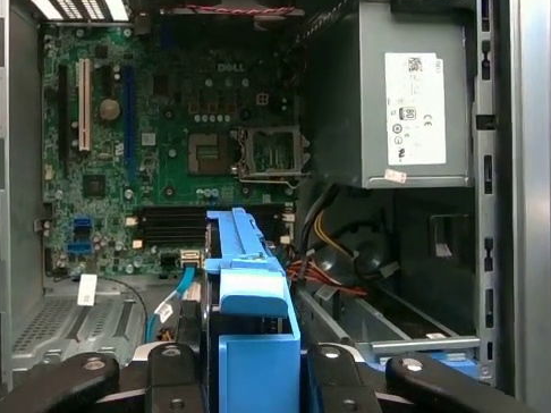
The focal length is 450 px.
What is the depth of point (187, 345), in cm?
11.7
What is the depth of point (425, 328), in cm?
34.2
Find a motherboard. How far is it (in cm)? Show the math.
Position in the image: (170, 120)
Edges: (43, 147), (306, 144)
Size in the image = sqrt((306 - 43)**2 + (147 - 144)**2) = 263 px
Actual size ~ 25.0 cm
Distance from the camera = focal length * actual size / size in the image = 450 * 25.0 / 263 = 42.8 cm
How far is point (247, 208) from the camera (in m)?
0.438
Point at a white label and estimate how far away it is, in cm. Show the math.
Position in the image: (414, 75)
Edges: (414, 54), (417, 164)
Size in the image = sqrt((417 - 414)**2 + (164 - 54)**2) = 110 px
Actual size ~ 7.7 cm
Distance from the camera = focal length * actual size / size in the image = 450 * 7.7 / 110 = 31.5 cm
